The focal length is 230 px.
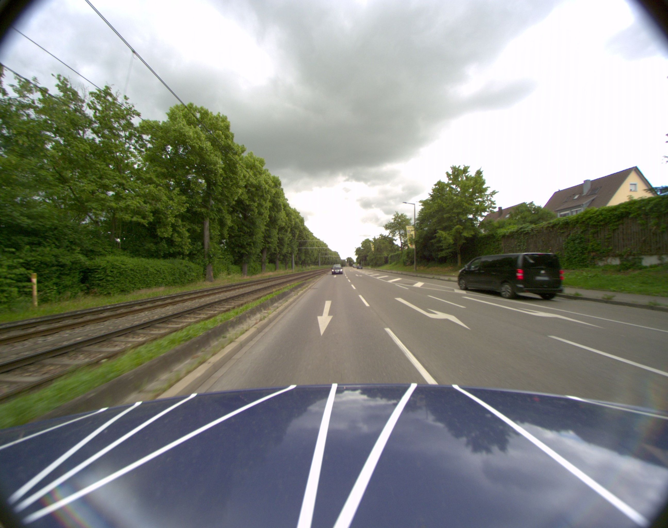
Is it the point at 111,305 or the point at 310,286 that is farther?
the point at 310,286

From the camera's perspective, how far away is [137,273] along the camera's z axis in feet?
45.8

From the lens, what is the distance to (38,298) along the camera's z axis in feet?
29.8

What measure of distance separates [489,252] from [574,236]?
9872 millimetres

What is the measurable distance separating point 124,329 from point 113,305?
5.58 metres

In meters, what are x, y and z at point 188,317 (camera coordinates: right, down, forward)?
(-5.46, 1.88, 8.69)

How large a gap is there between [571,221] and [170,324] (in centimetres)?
2212

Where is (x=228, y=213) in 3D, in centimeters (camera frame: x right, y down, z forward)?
(-1210, -604, 2660)

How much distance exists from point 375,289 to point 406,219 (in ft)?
132

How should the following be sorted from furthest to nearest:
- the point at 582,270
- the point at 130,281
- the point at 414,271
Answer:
the point at 414,271 → the point at 130,281 → the point at 582,270

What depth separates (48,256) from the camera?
10469 mm

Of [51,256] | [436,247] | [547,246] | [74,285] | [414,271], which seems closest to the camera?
[51,256]

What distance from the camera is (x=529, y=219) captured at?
21.6 metres

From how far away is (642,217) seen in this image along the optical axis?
1139cm

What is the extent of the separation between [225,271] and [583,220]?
28.5 m

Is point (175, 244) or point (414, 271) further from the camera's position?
point (414, 271)

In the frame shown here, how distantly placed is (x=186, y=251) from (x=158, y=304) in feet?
26.5

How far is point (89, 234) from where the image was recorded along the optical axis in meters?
12.9

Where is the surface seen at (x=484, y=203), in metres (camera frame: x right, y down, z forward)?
(15.75, -6.68, 24.72)

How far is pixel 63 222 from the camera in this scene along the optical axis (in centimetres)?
1167

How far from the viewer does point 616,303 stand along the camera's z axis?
340 inches

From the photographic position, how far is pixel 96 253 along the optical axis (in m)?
13.3

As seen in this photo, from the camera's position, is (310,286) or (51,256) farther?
(310,286)
